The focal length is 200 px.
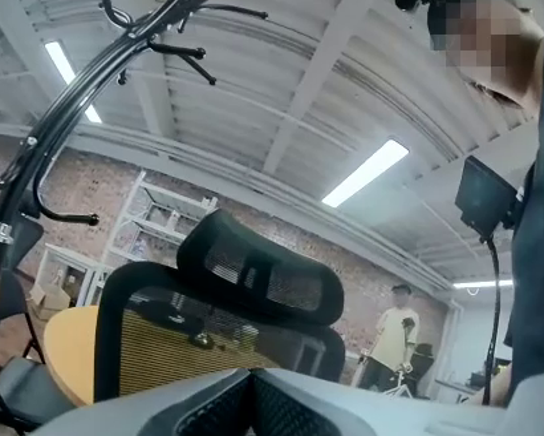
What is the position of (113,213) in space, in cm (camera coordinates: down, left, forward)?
(-18.2, 232.7, 248.4)

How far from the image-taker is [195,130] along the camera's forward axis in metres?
2.807

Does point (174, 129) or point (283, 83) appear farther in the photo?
point (174, 129)

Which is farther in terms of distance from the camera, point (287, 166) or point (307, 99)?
point (287, 166)

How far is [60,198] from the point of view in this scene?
228.0 cm

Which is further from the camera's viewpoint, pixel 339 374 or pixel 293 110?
pixel 293 110

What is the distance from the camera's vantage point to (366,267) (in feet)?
11.080

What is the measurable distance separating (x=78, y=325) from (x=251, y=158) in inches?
116.20

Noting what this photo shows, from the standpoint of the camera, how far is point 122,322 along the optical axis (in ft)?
0.699

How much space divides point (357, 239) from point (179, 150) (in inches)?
120.03

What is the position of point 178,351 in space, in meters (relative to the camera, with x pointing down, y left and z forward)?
(0.206, 0.145, 0.245)

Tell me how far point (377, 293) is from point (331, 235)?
1395 mm

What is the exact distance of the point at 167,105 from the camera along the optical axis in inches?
93.03

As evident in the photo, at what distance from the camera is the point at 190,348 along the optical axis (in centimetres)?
25.8

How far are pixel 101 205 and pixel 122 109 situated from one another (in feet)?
4.839

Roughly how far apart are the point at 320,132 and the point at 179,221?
2119 mm

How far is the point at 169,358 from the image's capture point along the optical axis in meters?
0.233

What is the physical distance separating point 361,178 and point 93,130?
3.861 meters

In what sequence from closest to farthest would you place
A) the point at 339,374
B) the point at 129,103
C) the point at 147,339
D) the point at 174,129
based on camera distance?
the point at 147,339
the point at 339,374
the point at 129,103
the point at 174,129

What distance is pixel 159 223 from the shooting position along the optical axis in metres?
2.639

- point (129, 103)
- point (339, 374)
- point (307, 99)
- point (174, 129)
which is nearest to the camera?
point (339, 374)

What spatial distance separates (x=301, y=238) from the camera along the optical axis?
318.7cm

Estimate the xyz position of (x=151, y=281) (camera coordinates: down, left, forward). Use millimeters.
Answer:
(91, 185, 263)
